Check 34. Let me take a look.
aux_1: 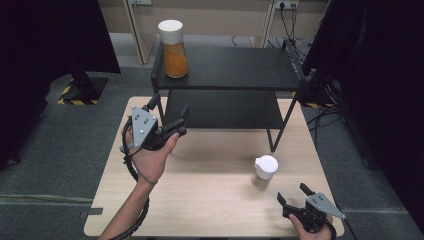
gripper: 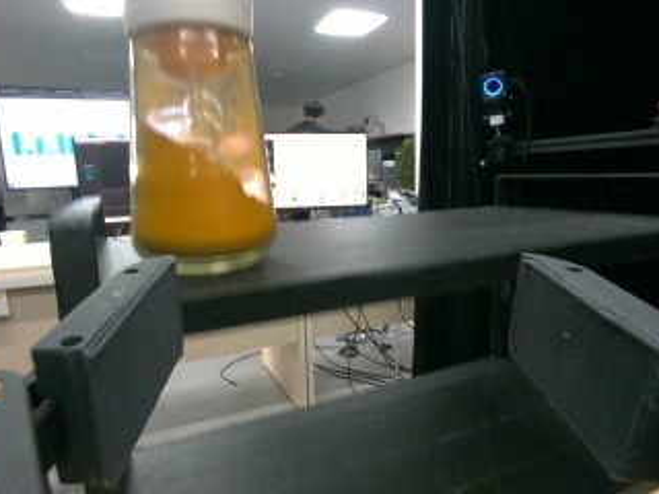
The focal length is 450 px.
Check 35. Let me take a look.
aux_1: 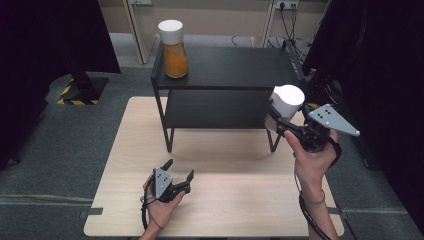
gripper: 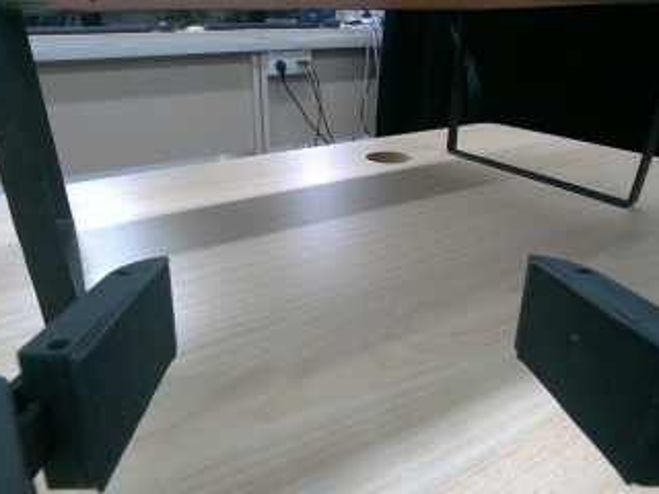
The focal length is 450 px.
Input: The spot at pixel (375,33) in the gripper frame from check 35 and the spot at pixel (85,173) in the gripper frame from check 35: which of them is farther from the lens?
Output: spot at pixel (375,33) in the gripper frame from check 35
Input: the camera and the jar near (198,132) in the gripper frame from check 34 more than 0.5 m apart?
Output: No
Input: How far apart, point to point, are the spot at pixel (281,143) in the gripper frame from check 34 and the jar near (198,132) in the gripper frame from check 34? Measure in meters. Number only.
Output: 1.706
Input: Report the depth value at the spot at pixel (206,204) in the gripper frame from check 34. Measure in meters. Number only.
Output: 0.213
